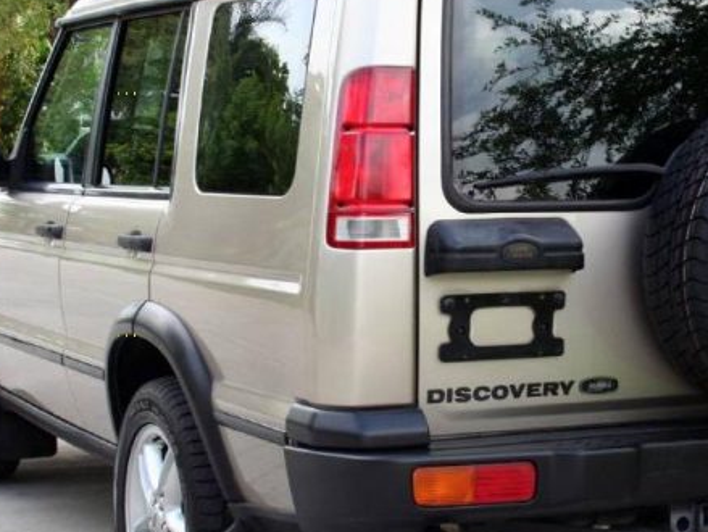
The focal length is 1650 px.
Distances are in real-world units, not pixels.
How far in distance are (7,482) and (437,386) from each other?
156 inches

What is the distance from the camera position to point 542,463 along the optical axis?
13.1 ft

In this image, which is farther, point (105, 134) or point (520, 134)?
point (105, 134)

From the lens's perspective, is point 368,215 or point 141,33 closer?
point 368,215

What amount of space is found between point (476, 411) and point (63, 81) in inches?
111

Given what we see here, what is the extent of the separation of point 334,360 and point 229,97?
1.05 meters

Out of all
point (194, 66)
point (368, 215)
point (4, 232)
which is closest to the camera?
point (368, 215)

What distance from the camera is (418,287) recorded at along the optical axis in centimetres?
401

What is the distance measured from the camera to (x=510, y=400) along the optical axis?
4.12m

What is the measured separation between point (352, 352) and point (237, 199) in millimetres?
744

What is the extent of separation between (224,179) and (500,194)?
863mm

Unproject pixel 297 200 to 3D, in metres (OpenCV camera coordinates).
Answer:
(-0.14, -0.16, 4.17)

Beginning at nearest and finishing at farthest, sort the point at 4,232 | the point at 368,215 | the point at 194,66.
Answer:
the point at 368,215 → the point at 194,66 → the point at 4,232

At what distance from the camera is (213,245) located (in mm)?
4612

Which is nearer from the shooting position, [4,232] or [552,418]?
[552,418]

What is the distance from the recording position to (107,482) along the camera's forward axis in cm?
755

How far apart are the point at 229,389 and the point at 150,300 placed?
0.62 m

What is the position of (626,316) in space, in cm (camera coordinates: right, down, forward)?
(70, 13, 425)

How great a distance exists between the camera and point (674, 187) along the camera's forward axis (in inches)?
162

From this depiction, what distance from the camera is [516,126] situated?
422 cm

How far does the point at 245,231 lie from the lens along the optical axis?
14.5ft

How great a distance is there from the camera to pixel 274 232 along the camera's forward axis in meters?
4.26

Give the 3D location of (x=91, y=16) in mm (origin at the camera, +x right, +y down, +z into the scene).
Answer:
(-938, -891, 5964)
